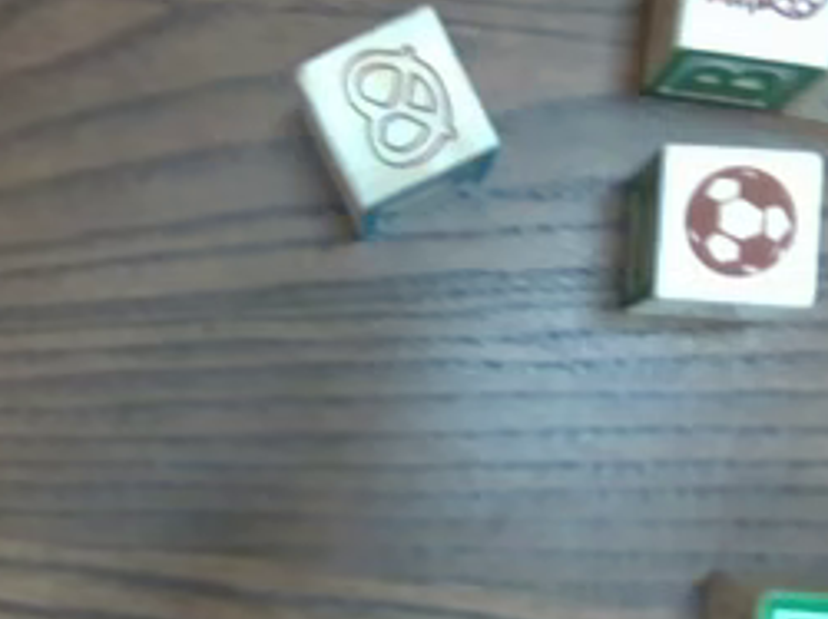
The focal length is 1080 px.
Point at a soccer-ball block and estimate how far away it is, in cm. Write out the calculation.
Location: (723, 196)
Opposite edges: (721, 312), (728, 150)
Size in the image = sqrt((728 - 721)**2 + (312 - 150)**2) = 162 px
Physical size ~ 3.1 cm
Distance = focal length * physical size / size in the image = 1080 * 3.1 / 162 = 20.7 cm
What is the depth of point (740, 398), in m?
0.233
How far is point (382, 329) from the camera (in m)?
0.233
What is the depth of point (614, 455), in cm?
23.3
